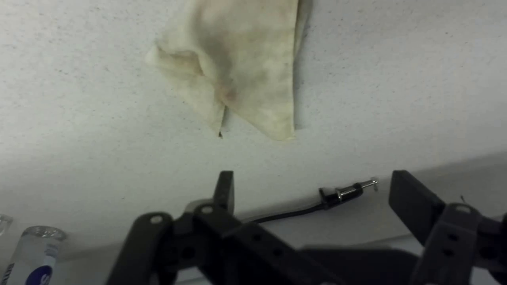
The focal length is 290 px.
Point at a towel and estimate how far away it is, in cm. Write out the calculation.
Location: (222, 54)
Endpoints: (146, 57), (292, 69)
Size in pixels = sqrt((292 - 146)^2 + (69 - 57)^2) = 146 px
Physical size: about 16.1 cm
Distance from the camera = focal length * physical size / size in pixels = 290 * 16.1 / 146 = 32.0 cm
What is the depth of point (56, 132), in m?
0.400
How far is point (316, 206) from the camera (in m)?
0.596
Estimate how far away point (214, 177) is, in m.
0.518
